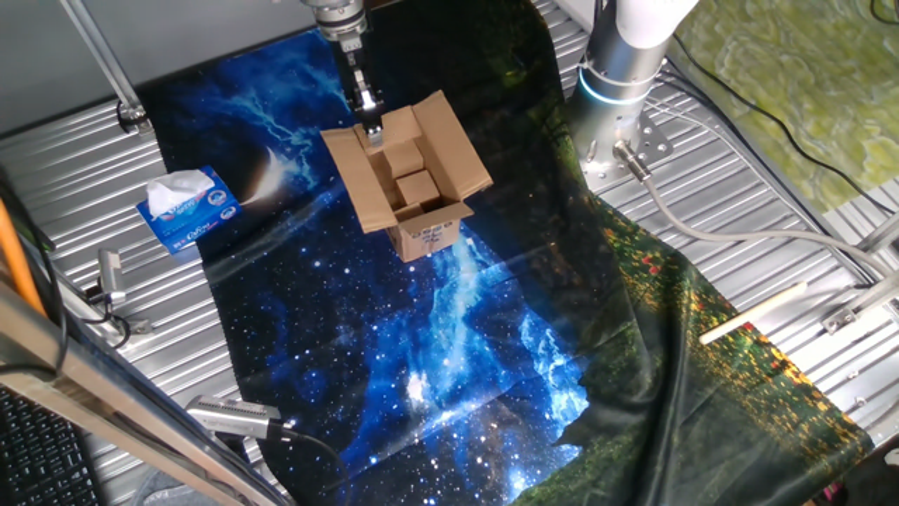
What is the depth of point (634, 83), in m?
1.034
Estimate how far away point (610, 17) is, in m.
0.957
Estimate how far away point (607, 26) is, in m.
0.971
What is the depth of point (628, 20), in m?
0.918
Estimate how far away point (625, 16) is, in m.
0.913
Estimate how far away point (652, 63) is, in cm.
100.4
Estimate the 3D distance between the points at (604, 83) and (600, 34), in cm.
8.3
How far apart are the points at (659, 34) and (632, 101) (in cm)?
14.9
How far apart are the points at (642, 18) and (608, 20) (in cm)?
6.6
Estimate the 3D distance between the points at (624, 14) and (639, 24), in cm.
2.8
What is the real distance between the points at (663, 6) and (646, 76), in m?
0.150
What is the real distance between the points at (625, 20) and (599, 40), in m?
0.084
